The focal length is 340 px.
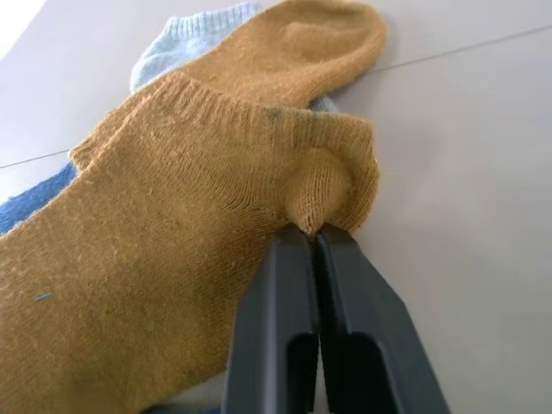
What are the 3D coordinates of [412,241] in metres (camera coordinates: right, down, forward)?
(0.041, 0.010, 0.102)

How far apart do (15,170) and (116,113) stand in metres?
0.168

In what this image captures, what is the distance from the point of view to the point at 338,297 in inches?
2.60

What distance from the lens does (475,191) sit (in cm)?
10.7

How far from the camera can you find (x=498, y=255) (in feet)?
0.316

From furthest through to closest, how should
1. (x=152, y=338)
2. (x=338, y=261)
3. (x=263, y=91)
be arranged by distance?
(x=263, y=91) > (x=152, y=338) > (x=338, y=261)

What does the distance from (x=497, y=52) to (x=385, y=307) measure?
12.7 cm

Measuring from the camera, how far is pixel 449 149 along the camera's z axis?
4.57 inches

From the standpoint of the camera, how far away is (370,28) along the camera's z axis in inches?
6.16

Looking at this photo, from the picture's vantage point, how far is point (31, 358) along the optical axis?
0.287ft

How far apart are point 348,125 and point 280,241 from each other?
0.040m

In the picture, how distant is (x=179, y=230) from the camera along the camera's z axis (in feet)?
0.327

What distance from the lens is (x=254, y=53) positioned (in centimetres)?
15.2

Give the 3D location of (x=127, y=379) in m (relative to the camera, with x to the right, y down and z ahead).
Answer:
(-0.041, 0.048, 0.093)

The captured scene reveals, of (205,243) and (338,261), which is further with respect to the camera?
(205,243)

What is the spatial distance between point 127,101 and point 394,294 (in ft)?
0.356

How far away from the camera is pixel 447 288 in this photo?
3.78 inches

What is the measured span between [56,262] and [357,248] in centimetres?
8.2

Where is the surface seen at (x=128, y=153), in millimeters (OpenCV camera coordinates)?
(-47, -17, 107)

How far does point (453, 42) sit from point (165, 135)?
127 millimetres

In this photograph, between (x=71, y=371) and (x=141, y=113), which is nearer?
(x=71, y=371)

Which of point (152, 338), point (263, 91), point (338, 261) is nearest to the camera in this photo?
point (338, 261)
